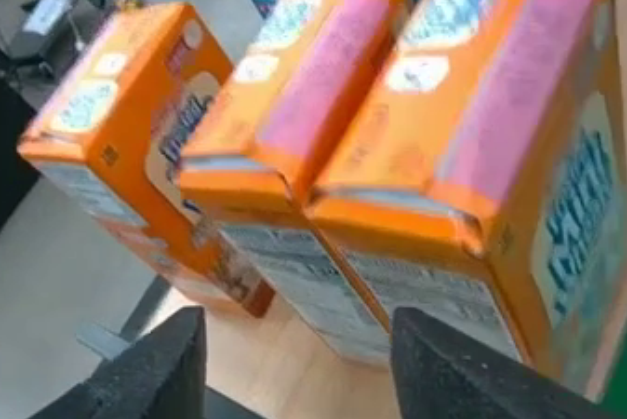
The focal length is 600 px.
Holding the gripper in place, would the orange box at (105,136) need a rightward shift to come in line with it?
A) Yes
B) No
A
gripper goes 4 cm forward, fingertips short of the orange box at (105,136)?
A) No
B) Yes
B
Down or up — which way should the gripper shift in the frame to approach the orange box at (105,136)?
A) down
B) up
B
